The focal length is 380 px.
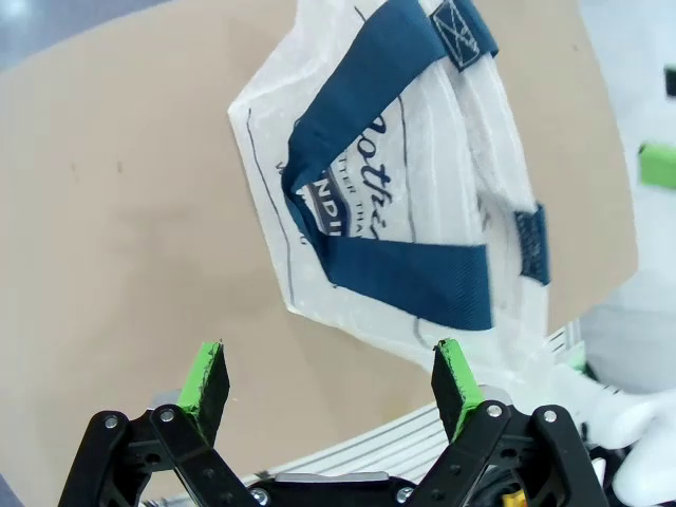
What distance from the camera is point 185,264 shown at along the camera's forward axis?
39.2 centimetres

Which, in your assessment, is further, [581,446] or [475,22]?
[475,22]

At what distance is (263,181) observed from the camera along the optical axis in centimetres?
40.7

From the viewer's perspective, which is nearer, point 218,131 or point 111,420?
point 111,420

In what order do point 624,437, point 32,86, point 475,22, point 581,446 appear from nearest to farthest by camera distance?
point 581,446 → point 475,22 → point 32,86 → point 624,437

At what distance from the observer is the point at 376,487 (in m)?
0.075

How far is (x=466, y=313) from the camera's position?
0.549 ft

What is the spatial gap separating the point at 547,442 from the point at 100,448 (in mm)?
117

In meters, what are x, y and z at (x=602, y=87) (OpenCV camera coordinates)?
(0.492, -0.319, 0.539)

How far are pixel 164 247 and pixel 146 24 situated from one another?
0.268m

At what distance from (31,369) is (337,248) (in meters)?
0.404

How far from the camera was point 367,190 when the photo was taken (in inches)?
9.44

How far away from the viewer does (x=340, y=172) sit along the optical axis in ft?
0.845

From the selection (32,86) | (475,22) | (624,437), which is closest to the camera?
(475,22)

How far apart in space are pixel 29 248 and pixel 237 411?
0.315 m

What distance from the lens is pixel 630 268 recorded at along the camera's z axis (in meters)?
0.596

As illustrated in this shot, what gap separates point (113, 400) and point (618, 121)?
36.64 inches

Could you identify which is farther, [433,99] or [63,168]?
[63,168]

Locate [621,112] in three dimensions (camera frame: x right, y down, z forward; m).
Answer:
(0.557, -0.288, 0.565)

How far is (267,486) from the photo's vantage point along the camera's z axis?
76 mm

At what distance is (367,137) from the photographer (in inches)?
8.68

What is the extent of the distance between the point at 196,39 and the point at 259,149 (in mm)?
157

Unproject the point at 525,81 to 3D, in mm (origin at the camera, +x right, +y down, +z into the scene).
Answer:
(285, -269, 490)
